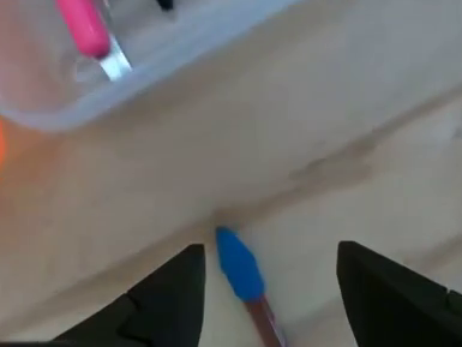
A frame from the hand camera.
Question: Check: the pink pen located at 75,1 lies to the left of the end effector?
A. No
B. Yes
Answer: B. Yes

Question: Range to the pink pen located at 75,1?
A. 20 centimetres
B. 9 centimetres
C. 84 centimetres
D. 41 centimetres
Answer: B. 9 centimetres

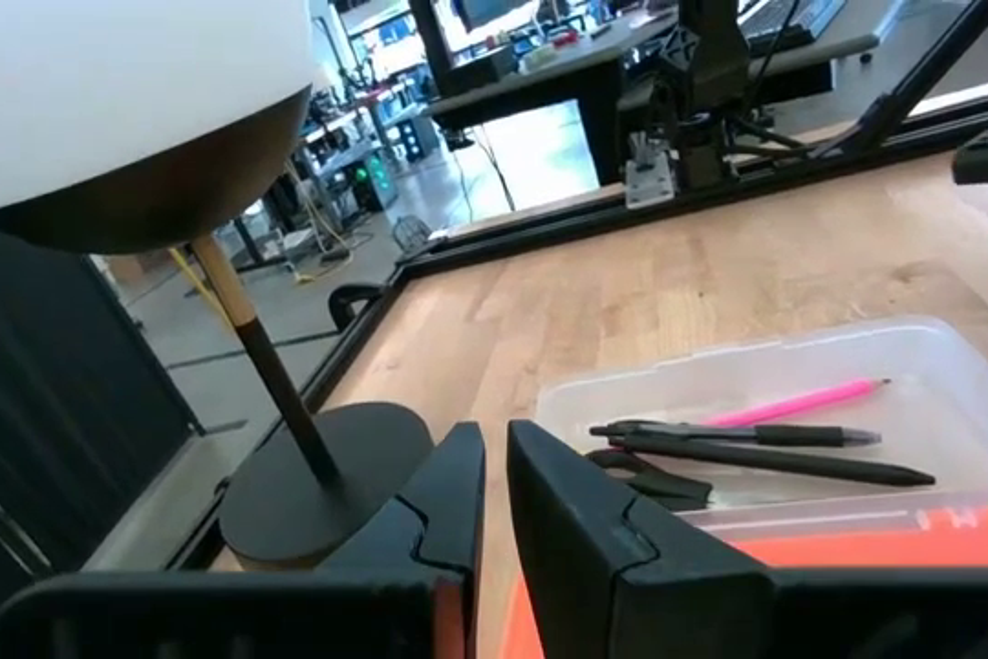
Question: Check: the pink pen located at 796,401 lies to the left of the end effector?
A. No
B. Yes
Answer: A. No

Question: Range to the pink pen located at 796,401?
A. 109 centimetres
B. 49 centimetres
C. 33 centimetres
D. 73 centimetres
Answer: C. 33 centimetres

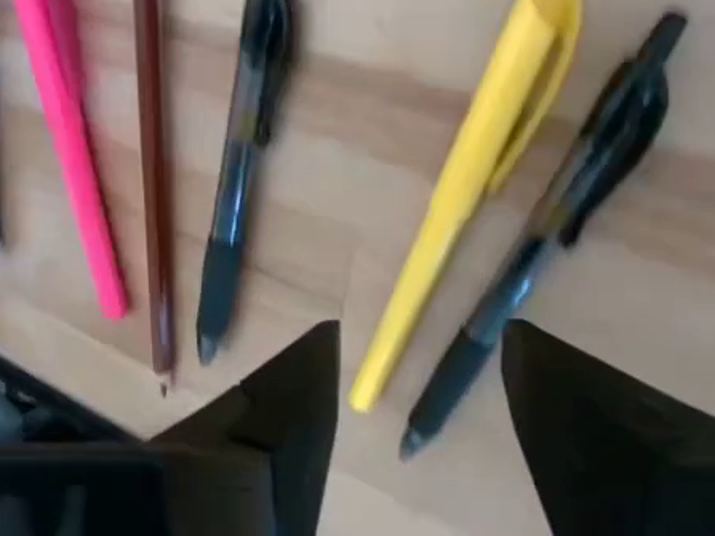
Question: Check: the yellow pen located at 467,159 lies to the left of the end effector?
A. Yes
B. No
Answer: B. No

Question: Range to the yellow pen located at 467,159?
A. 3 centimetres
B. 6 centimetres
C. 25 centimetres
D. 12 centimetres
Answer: D. 12 centimetres

